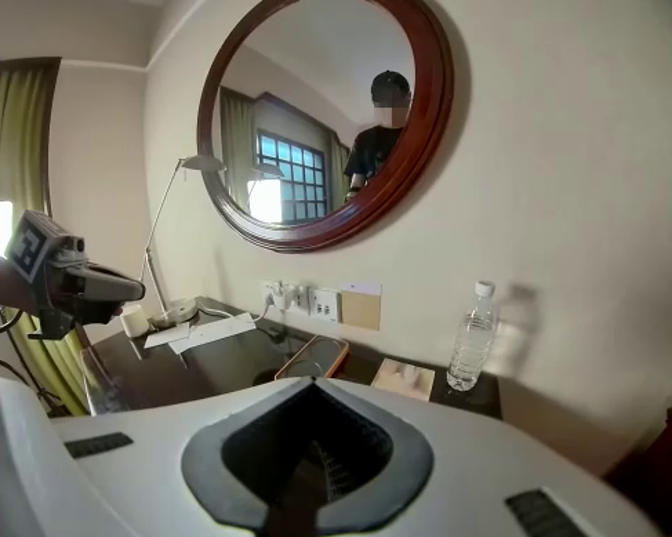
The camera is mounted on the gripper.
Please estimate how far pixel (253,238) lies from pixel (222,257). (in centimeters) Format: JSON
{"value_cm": 23.9}
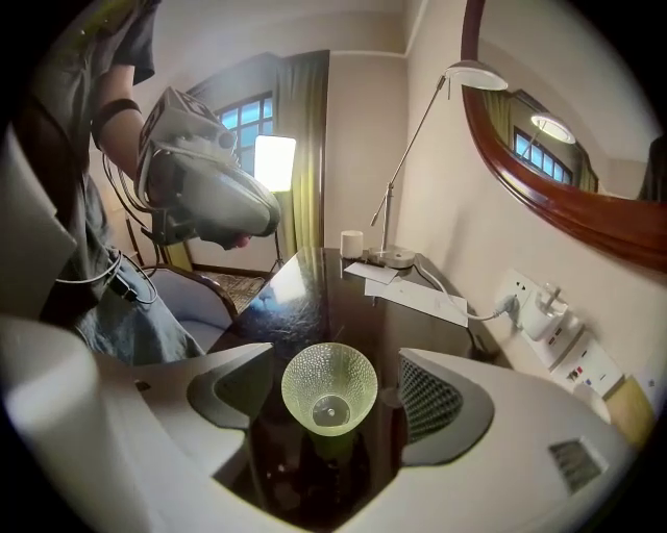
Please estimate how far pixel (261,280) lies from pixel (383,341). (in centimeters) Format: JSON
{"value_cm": 188.0}
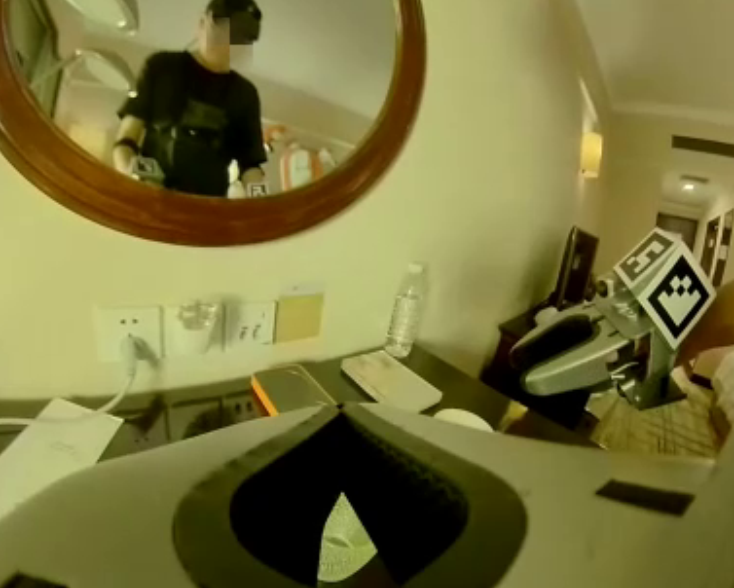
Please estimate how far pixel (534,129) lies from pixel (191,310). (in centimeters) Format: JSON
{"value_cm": 138.8}
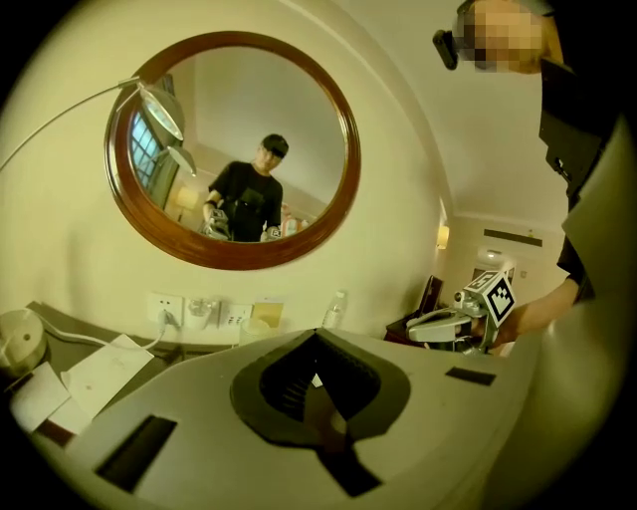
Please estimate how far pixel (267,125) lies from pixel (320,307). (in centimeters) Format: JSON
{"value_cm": 65.4}
